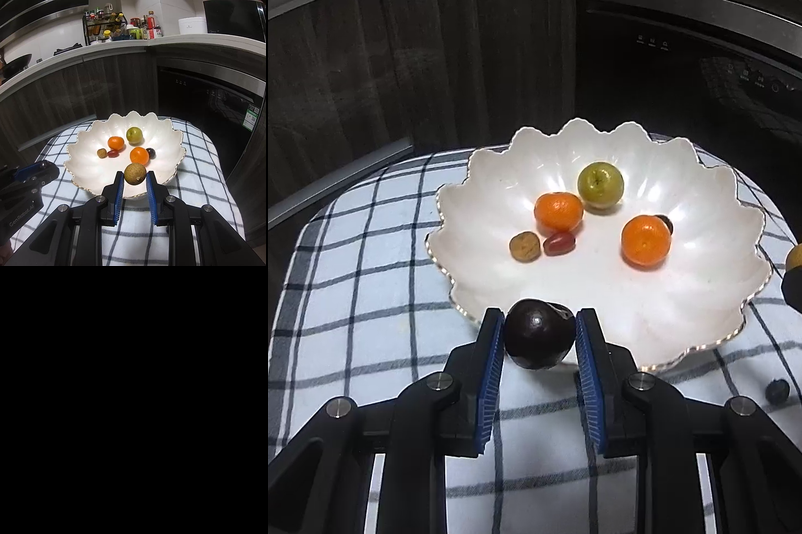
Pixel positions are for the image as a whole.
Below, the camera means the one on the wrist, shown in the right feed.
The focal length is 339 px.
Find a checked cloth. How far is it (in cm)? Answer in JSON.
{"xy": [367, 277], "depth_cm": 30.4}
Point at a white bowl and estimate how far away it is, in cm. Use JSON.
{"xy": [697, 299], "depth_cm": 26.4}
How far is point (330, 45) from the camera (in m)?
0.404
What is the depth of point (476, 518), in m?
0.159
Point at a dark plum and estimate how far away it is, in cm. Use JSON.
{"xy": [537, 336], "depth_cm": 10.8}
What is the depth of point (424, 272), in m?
0.310
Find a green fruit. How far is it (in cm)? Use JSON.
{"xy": [600, 184], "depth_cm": 32.8}
